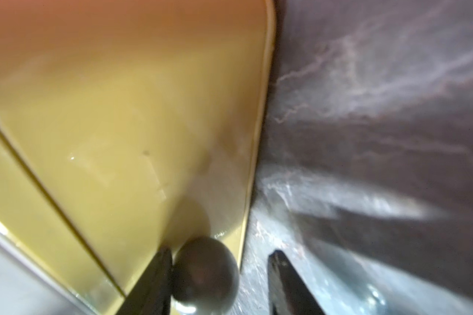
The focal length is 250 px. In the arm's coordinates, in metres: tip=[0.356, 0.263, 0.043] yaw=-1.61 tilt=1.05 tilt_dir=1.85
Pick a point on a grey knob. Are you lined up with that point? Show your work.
Grey knob: pixel (204, 270)
Where the gripper would land if lowered vertically: (218, 266)
Error right in the image ≈ 0.001 m
Error up in the image ≈ 0.006 m
Image right, in the arm's axes = (cos(yaw), sin(yaw)) = (cos(-1.61), sin(-1.61)) = (-0.039, -0.999)
Image up, in the arm's axes = (-sin(yaw), cos(yaw)) = (0.999, -0.039)
Move = error right × image right + error up × image up = 0.001 × (-0.039, -0.999) + 0.006 × (0.999, -0.039) = (0.006, -0.001) m
Target = tip + move = (0.356, 0.263) + (0.006, -0.001) = (0.362, 0.262) m
Distance to move = √(0.006² + (-0.001)²) = 0.006 m
Lined up (within 0.02 m)? 0.006 < 0.02, so yes
